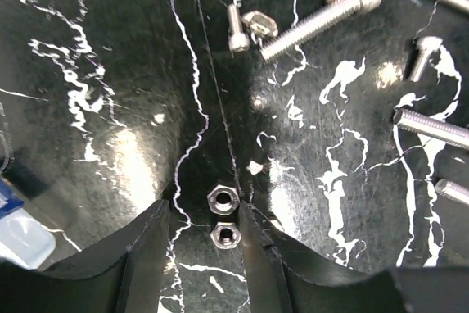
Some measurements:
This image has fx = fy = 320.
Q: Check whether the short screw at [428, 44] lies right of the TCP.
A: yes
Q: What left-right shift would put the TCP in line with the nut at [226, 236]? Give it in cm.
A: 1.1 cm right
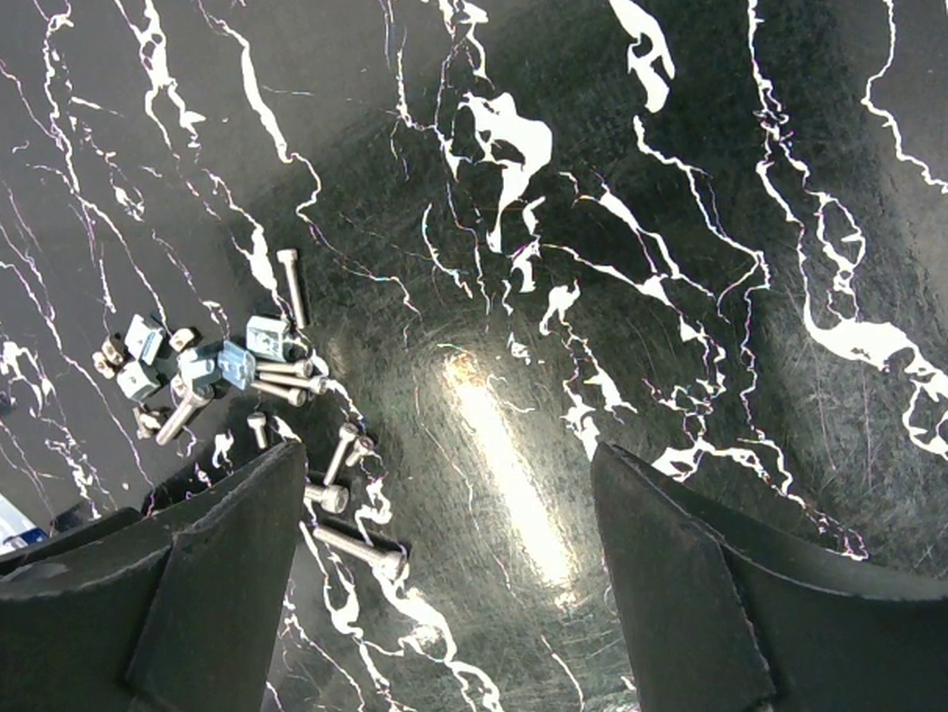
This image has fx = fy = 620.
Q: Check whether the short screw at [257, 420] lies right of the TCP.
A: no
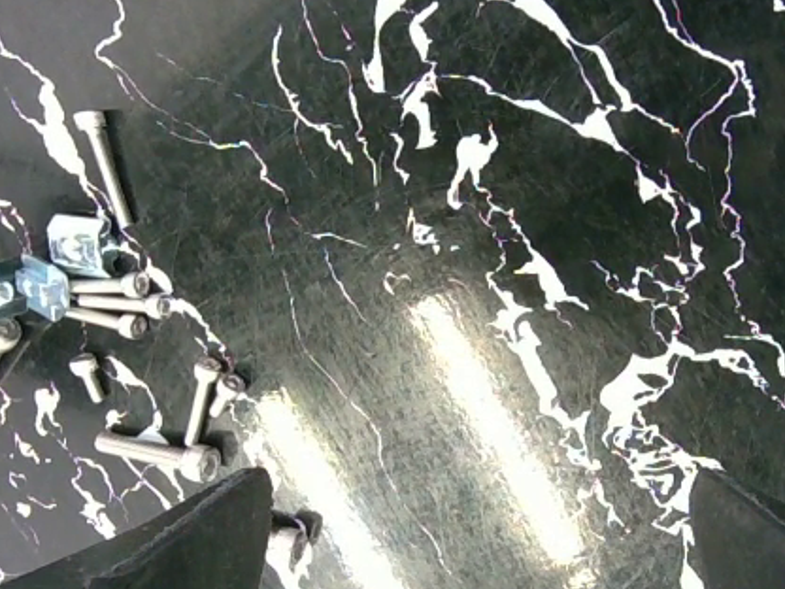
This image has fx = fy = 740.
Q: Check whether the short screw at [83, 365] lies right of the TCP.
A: no
